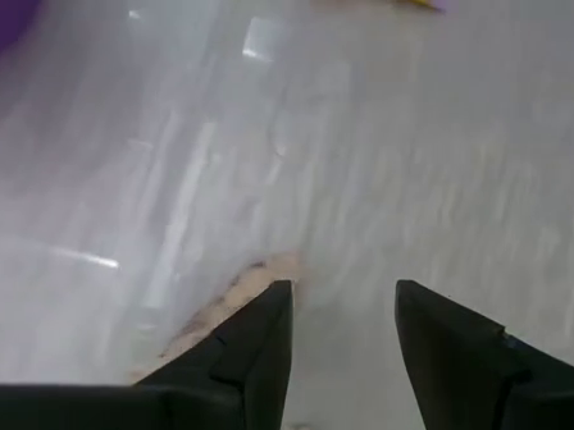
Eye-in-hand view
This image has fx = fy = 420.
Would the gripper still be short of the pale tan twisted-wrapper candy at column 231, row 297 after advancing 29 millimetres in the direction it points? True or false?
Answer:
true
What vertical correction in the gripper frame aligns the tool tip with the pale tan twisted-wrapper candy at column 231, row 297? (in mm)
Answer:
28 millimetres down
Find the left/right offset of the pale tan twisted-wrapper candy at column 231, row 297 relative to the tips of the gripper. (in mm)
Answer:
42 millimetres to the left
